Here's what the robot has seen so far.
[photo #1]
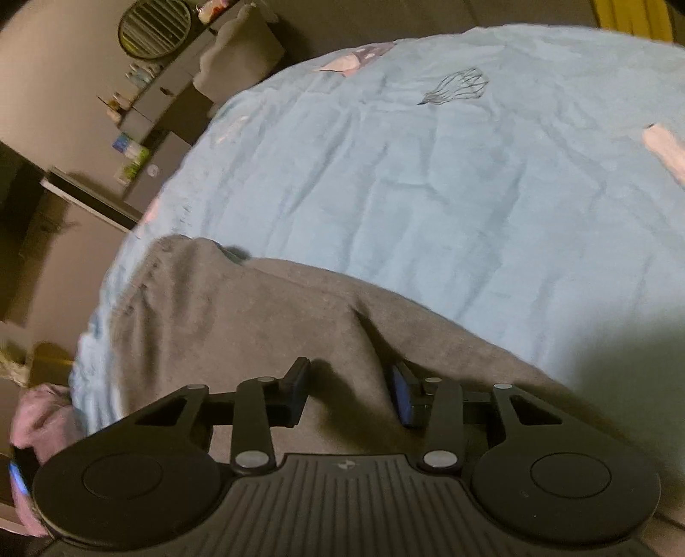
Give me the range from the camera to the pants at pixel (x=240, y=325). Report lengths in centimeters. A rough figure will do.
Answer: 21 cm
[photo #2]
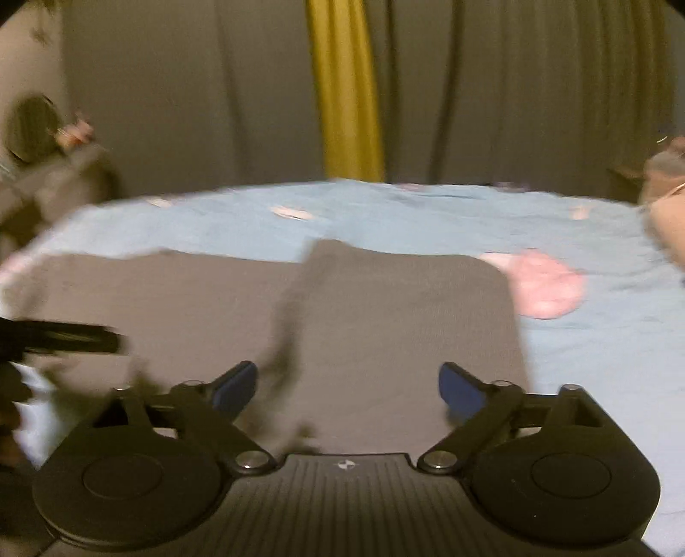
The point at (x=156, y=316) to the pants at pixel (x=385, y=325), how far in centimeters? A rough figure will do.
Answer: 24 cm
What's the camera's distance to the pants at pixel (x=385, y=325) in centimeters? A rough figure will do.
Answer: 26 cm
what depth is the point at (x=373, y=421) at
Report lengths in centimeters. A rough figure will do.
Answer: 21 cm
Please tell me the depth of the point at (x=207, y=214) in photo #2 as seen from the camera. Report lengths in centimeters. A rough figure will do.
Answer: 56 cm
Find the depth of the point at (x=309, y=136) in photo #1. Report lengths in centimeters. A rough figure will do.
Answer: 31 cm
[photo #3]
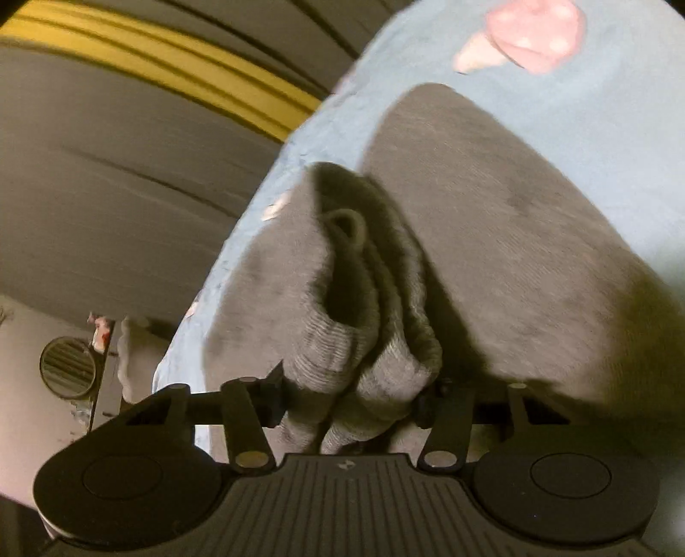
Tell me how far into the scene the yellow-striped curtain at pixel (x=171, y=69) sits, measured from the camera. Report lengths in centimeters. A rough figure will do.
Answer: 78 cm
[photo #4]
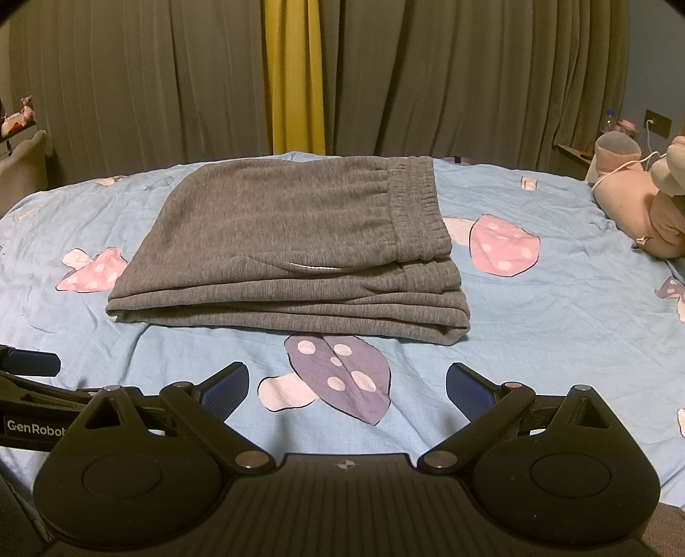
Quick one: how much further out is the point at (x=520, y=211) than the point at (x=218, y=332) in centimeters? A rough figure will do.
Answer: 18 cm
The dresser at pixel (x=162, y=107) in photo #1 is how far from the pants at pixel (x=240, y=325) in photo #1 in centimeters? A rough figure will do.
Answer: 149 cm
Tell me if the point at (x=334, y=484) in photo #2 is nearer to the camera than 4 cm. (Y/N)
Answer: N
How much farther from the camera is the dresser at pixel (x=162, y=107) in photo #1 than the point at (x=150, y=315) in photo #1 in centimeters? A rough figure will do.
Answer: 85 cm
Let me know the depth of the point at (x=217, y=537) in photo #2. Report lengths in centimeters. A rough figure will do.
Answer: 4 cm
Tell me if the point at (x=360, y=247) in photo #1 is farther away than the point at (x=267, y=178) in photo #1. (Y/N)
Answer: N
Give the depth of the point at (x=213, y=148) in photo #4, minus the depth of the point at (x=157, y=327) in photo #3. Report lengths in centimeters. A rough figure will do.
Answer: -53 cm
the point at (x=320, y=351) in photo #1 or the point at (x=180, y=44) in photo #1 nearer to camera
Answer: the point at (x=320, y=351) in photo #1
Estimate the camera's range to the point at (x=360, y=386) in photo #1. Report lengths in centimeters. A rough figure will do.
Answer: 13 cm
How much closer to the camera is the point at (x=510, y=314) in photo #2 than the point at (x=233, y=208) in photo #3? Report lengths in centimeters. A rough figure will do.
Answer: 98 cm
